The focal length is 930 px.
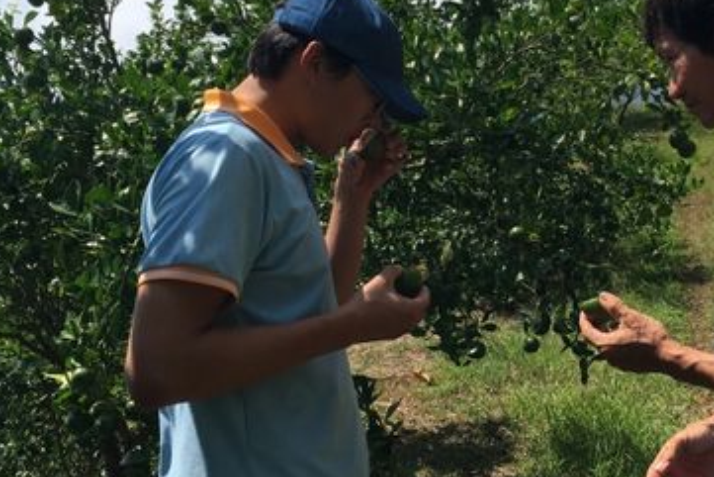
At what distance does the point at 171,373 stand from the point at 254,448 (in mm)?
226

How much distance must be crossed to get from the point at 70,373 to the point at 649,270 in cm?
495

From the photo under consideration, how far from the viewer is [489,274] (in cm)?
326

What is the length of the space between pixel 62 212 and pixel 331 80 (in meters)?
1.55

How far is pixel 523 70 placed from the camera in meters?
3.24

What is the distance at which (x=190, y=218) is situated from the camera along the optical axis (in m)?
1.49

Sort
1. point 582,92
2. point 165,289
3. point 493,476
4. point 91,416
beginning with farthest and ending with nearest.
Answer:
point 493,476
point 582,92
point 91,416
point 165,289

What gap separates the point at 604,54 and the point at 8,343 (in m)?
2.67

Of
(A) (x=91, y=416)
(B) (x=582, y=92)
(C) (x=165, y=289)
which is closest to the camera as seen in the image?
(C) (x=165, y=289)

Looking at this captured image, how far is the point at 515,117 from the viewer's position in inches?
121

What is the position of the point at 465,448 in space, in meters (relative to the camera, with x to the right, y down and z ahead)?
(0.56, 1.07, 4.81)

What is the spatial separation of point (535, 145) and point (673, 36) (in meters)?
1.54

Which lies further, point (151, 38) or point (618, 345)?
point (151, 38)

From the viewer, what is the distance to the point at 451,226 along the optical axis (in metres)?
3.39

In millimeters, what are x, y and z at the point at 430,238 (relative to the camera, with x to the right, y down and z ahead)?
(275, -1, 3474)

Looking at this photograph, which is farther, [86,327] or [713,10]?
[86,327]

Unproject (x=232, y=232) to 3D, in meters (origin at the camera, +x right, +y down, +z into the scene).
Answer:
(-0.19, -0.01, 1.50)

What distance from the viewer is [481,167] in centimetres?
327

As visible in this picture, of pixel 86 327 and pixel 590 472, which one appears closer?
pixel 86 327

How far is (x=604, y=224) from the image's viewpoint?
3534 millimetres

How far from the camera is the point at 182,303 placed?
1.49 meters

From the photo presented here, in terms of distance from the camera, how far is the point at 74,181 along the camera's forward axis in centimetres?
319

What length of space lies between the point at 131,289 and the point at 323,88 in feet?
3.86
